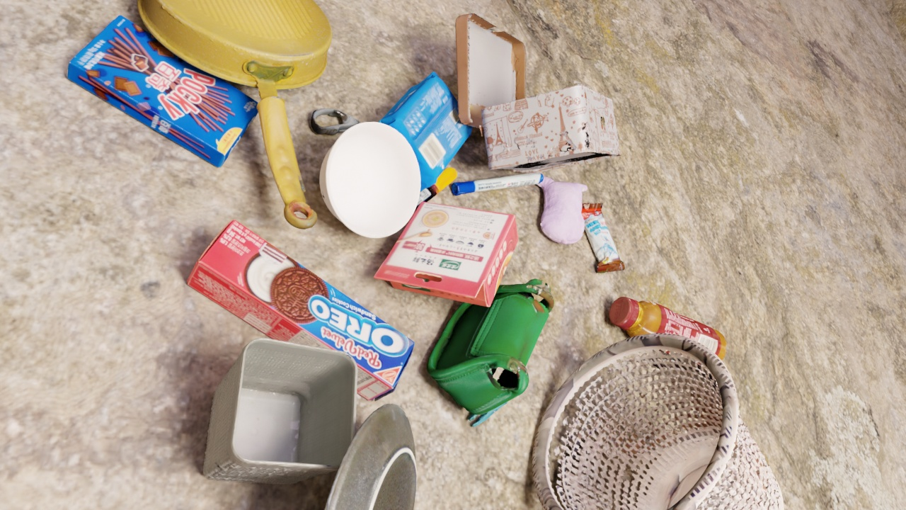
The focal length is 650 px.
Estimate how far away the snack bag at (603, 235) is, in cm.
91.1
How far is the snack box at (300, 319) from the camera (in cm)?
59.9
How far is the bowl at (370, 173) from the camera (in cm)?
68.5
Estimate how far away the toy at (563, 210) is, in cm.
88.0
